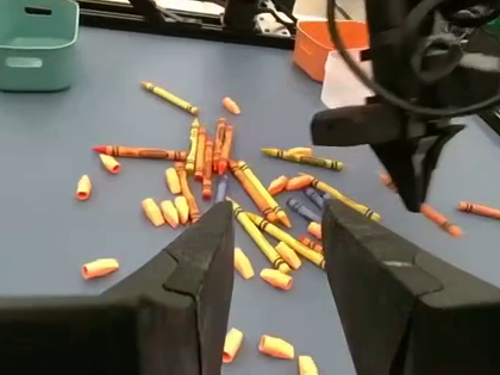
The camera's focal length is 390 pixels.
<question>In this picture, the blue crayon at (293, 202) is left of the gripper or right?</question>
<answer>Right.</answer>
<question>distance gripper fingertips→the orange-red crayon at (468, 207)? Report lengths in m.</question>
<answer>0.381 m.</answer>
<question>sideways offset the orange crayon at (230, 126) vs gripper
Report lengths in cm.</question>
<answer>Left: 2.2 cm.</answer>
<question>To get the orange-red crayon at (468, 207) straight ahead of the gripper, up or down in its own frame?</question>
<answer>Down.</answer>
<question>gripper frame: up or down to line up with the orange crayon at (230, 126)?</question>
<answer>Down.</answer>
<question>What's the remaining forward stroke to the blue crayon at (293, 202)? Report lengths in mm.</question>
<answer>235 mm.</answer>
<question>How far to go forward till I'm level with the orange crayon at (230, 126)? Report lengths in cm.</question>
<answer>33.5 cm.</answer>
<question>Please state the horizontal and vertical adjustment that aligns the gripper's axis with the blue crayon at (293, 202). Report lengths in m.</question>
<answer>Right: 0.040 m, down: 0.112 m.</answer>
